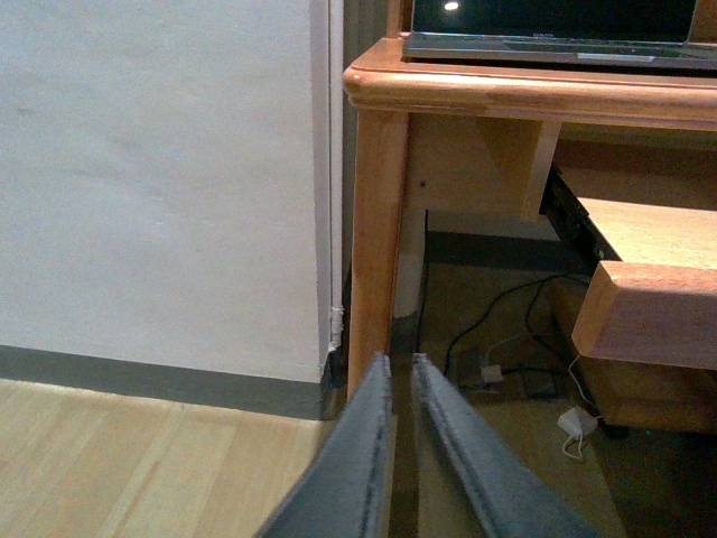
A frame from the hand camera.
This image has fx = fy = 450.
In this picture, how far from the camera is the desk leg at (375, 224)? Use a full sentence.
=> Relative to the camera, the desk leg at (375, 224) sits at a depth of 14.7 inches.
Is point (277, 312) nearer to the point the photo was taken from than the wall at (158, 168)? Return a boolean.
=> false
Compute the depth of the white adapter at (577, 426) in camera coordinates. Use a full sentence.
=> Along the camera's viewing axis, the white adapter at (577, 426) is 38.4 inches out.
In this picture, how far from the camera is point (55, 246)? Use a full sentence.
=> Point (55, 246) is at a depth of 31.3 inches.
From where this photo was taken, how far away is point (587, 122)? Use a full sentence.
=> The z-distance from the camera to point (587, 122) is 11.9 inches.
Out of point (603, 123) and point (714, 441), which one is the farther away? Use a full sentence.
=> Checking point (603, 123) against point (714, 441), the farther from the camera turns out to be point (714, 441).
